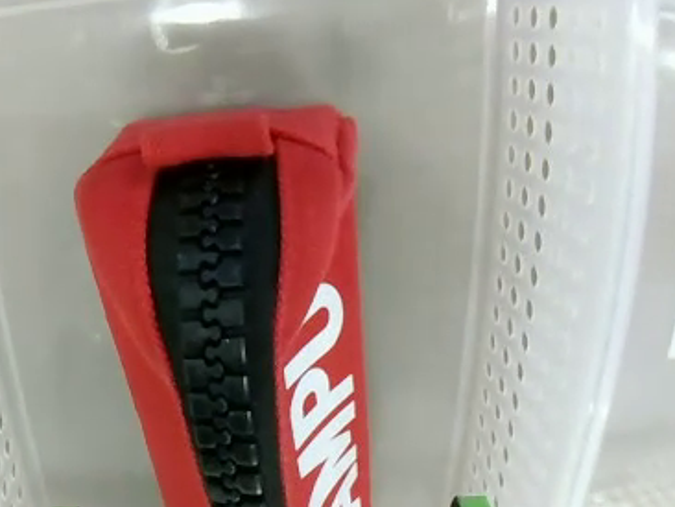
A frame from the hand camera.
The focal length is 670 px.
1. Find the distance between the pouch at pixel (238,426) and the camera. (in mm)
139 mm
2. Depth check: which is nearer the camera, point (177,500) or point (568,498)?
point (177,500)
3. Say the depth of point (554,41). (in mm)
191 mm
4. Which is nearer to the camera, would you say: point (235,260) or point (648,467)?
point (235,260)
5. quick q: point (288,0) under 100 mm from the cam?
no
